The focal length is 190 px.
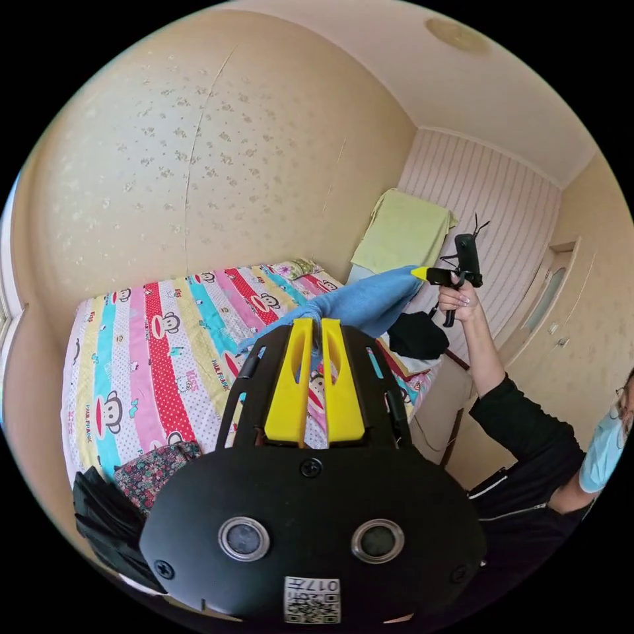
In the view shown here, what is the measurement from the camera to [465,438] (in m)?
0.963

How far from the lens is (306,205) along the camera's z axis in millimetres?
1417

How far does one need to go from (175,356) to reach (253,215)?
1.089 m

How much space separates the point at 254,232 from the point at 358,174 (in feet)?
4.044

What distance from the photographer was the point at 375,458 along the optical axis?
4.8 cm

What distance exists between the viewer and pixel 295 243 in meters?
1.610

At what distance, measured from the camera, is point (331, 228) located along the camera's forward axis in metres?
1.789

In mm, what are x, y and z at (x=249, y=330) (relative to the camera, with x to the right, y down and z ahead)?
(-352, 35, 909)

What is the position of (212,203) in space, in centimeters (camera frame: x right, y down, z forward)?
(-68.3, -76.9, 93.6)

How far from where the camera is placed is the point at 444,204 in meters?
1.673

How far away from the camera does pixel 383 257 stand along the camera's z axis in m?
2.030

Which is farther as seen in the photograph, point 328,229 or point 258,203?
point 328,229

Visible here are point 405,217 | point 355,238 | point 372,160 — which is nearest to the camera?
point 372,160

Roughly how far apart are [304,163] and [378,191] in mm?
1149

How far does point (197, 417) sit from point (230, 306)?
0.675m

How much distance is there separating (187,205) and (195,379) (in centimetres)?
102.1

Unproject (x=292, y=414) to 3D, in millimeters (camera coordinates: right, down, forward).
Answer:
(-10, 35, 68)

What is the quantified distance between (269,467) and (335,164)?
191.1 cm

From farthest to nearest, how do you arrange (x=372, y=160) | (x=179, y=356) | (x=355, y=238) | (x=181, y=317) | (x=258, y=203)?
(x=355, y=238), (x=372, y=160), (x=258, y=203), (x=181, y=317), (x=179, y=356)

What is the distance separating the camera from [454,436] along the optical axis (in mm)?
1156

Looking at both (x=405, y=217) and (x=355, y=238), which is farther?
(x=355, y=238)

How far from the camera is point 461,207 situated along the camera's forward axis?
154.4 centimetres

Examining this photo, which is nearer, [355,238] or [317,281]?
[317,281]
